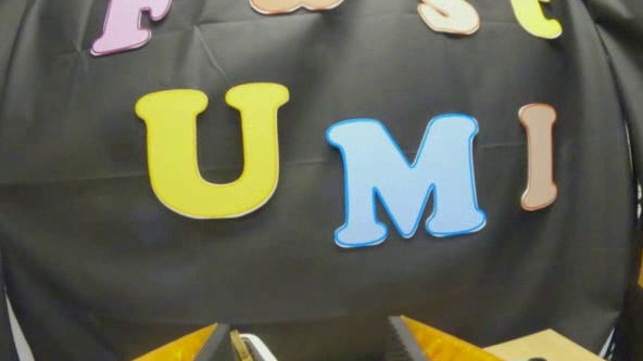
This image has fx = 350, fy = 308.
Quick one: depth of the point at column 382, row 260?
About 30.9 in.
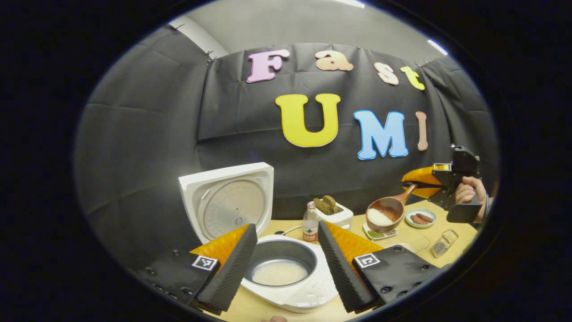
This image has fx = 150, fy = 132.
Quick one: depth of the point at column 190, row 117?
About 26.3 in.
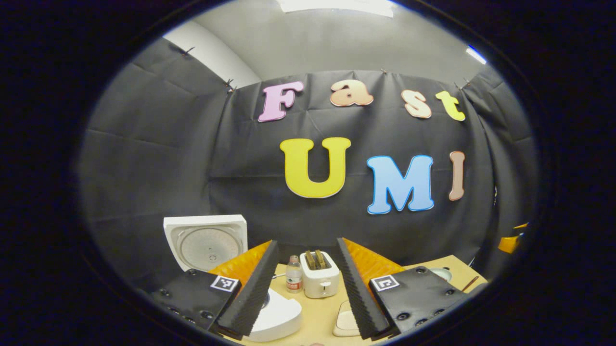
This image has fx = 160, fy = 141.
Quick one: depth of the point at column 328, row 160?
About 29.9 in.
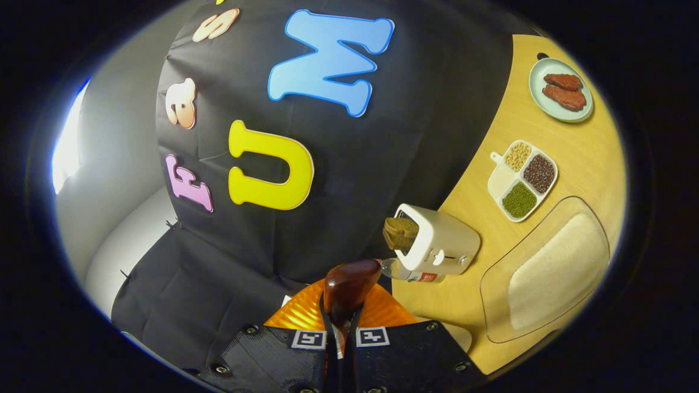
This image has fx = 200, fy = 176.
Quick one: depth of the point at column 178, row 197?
About 25.8 in.
